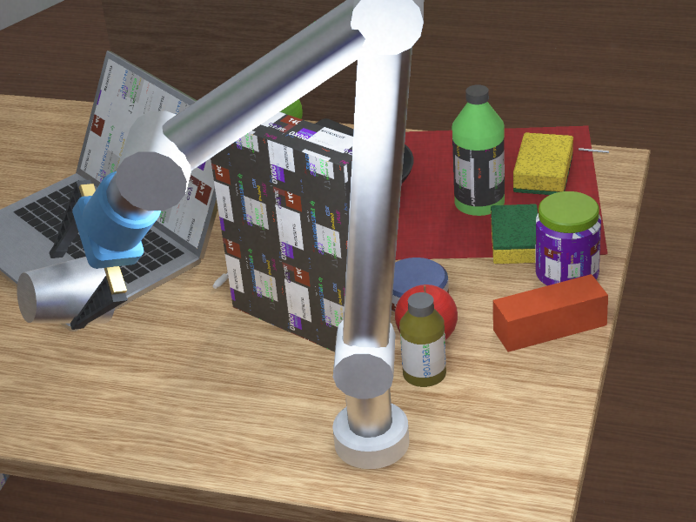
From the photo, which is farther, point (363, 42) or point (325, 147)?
point (325, 147)

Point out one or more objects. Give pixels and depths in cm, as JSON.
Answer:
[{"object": "cup", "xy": [59, 291], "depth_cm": 150.5}, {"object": "bottle", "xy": [478, 155], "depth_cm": 193.7}]

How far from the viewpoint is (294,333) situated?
181.3cm

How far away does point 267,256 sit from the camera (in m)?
1.764

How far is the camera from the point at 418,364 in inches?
66.86

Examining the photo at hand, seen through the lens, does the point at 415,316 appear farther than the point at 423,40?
No

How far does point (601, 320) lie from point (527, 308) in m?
0.101

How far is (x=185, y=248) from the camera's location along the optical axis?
1.962 m

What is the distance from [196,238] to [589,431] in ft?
1.998

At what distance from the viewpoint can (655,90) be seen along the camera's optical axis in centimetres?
379.2

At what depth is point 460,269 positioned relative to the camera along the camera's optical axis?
6.234ft

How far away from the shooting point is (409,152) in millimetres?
2066

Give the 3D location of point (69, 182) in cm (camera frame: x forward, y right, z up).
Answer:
(211.7, -40.7, 11.5)

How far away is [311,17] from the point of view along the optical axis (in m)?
3.109

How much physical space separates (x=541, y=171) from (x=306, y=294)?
441mm

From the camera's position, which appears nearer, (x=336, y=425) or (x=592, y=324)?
(x=336, y=425)

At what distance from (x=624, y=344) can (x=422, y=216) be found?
1.110m

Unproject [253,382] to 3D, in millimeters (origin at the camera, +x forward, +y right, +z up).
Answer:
(1748, -114, -146)
